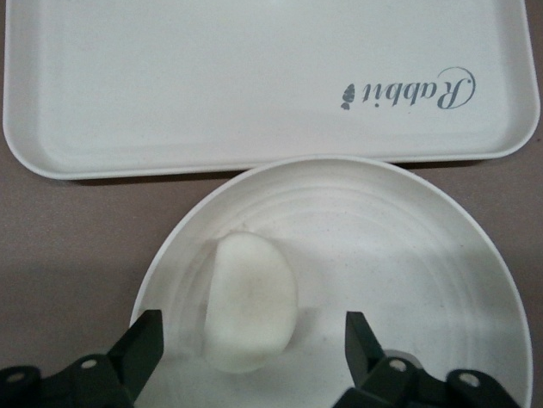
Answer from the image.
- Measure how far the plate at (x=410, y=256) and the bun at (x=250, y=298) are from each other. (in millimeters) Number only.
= 92
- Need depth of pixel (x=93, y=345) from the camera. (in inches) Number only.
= 7.1
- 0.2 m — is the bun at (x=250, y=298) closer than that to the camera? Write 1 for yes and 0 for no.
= 1
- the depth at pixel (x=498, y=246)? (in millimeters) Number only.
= 195
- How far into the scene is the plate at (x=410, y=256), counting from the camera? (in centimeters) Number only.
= 18.3
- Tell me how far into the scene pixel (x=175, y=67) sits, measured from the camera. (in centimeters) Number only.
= 19.9
